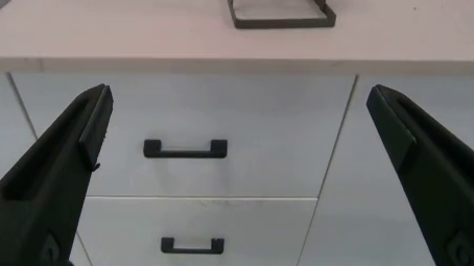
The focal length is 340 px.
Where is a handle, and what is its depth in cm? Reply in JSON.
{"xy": [169, 249], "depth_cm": 54.5}
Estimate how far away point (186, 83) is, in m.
0.357
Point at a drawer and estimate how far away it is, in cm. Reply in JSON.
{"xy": [257, 227], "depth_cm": 53.1}
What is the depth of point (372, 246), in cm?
56.5
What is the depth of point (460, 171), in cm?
9.0
